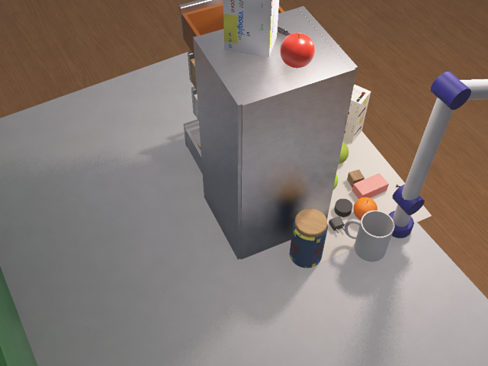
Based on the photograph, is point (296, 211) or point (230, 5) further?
point (296, 211)

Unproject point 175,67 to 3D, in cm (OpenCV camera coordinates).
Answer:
(-22.7, -38.4, 202.0)

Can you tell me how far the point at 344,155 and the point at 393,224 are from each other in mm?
299

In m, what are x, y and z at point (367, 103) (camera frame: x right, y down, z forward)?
(0.354, -0.229, 1.743)

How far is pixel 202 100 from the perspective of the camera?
135.3cm

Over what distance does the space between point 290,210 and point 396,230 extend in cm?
30.5

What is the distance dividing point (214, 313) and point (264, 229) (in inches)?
9.27

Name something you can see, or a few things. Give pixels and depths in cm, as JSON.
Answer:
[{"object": "mug", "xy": [369, 242], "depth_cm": 149.5}, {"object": "jar", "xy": [308, 238], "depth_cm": 143.5}]

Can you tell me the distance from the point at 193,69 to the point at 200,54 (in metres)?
0.18

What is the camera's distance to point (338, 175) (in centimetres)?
173.2

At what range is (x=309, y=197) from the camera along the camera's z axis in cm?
148.1

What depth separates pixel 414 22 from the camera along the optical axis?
11.492 ft

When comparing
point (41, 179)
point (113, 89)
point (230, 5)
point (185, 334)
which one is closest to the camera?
point (230, 5)

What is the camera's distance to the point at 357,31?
3445mm

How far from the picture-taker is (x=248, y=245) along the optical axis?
4.974 feet

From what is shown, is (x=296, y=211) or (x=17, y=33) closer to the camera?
(x=296, y=211)

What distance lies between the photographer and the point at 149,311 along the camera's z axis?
4.797 feet

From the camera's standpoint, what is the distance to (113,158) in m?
1.77
